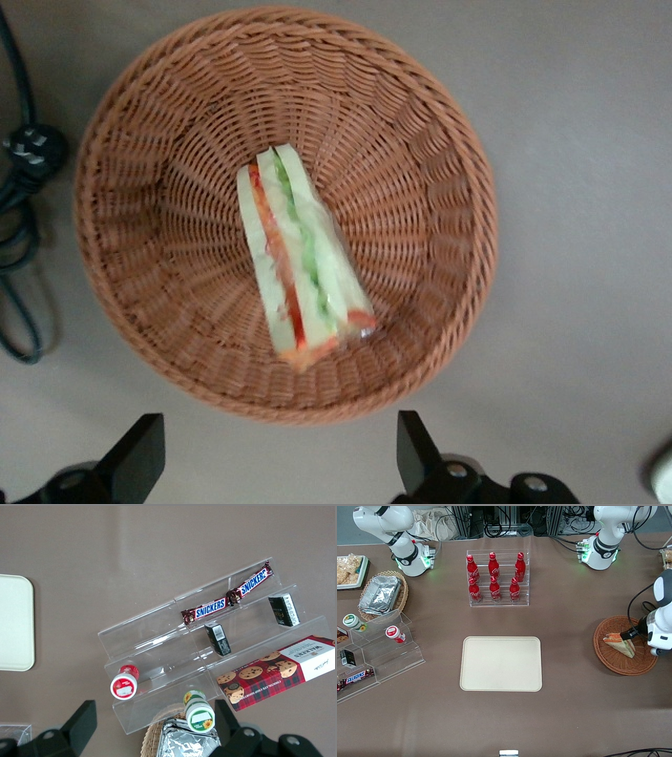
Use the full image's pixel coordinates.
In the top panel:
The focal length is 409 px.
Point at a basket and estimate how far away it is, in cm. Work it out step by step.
Location: (188, 114)
Endpoints: (112, 87), (460, 344)
Size in the image = √((460 - 112)² + (344 - 87)²) = 433 px
Actual size ≈ 28.5 cm
Depth = focal length × actual size / size in the image = 409 × 28.5 / 433 = 26.9 cm
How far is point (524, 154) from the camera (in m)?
0.29
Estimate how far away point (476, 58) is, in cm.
27.9
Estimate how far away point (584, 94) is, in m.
0.28
